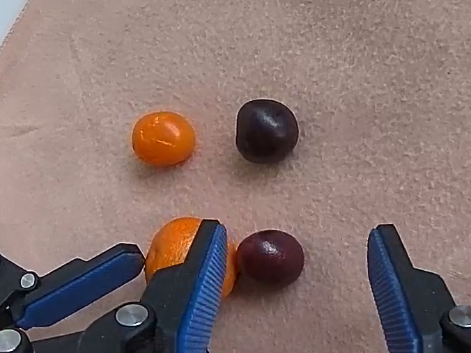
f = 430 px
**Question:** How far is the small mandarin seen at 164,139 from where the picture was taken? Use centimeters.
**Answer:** 17.5 centimeters or so.

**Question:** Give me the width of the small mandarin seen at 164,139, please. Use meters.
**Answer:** Just about 0.029 meters.

